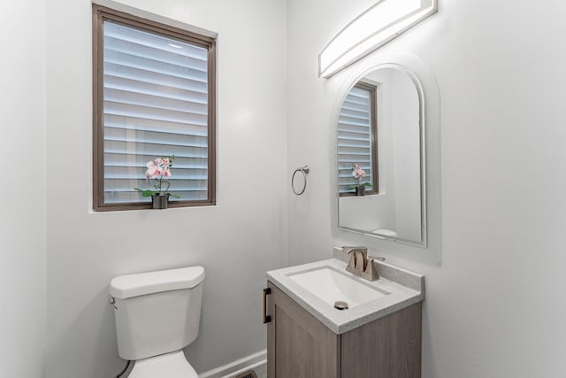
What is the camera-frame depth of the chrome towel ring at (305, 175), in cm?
158.9
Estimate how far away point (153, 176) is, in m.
1.392
